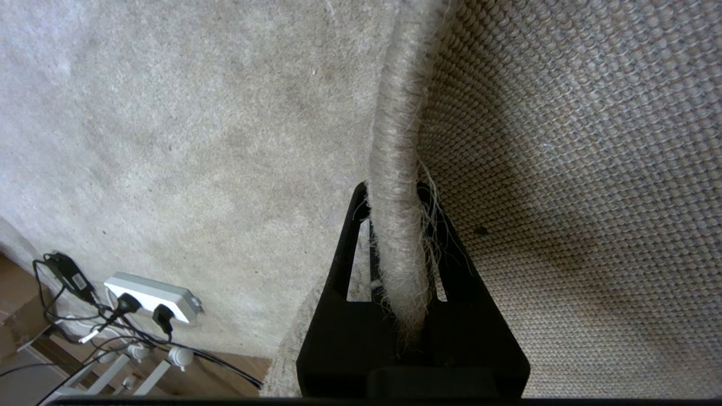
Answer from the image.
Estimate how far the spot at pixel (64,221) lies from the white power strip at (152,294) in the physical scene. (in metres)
0.208 metres

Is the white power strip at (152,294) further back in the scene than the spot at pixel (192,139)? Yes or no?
yes

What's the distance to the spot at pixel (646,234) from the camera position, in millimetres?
163 millimetres

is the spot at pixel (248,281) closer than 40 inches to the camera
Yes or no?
yes

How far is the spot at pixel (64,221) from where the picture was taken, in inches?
24.7 inches

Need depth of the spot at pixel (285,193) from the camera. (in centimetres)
36.0 centimetres

